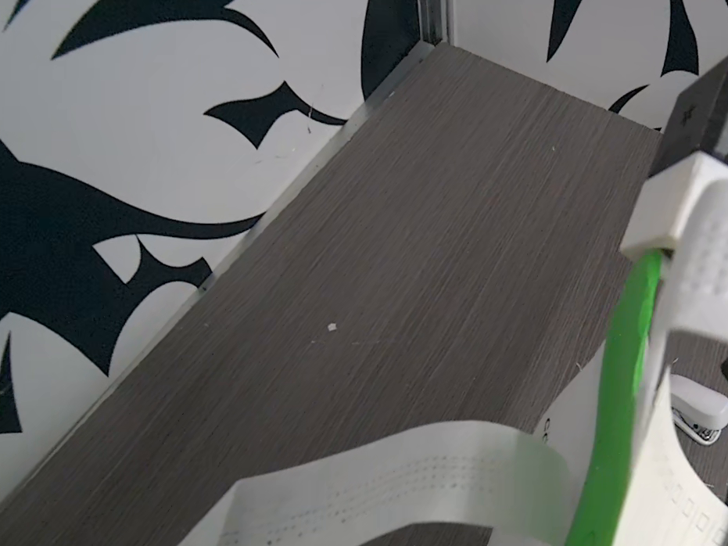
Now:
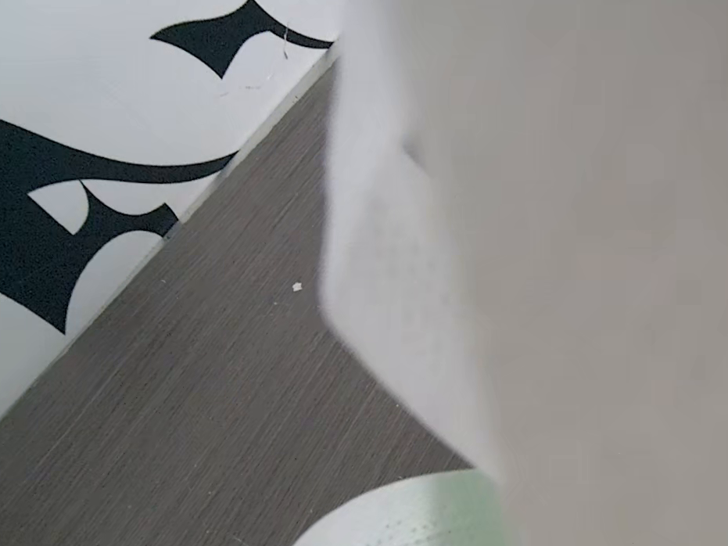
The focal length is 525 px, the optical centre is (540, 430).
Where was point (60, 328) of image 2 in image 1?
[105, 370]
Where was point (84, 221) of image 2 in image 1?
[135, 272]
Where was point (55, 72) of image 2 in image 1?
[126, 140]
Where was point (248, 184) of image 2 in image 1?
[280, 239]
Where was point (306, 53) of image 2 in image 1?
[325, 129]
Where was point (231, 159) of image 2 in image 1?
[260, 219]
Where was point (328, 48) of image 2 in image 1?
[342, 125]
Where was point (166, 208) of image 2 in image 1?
[203, 262]
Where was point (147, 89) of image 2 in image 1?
[197, 156]
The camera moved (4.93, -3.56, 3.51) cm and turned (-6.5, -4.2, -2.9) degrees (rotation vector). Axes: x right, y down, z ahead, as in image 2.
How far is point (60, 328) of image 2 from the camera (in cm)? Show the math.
Match in image 1: (105, 370)
Lens distortion: small
With the camera's turn undone = (105, 370) rotated by (6.5, 4.2, 2.9) degrees = (163, 293)
Shift in x = 163 - 60 = 103 px
Pixels from centre = 163 - 540 = -377 px
Depth = (focal length * move right - pixels from centre * move ahead) / shift = (525 * 4.93 - (-377) * 3.51) / 103 = (2588.25 - (-1323.27)) / 103 = 3911.52 / 103 = 38.0 cm
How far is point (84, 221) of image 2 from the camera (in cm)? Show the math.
Match in image 1: (135, 272)
Lens distortion: small, but non-square pixels can throw off triangulation
Depth: about 36.7 cm
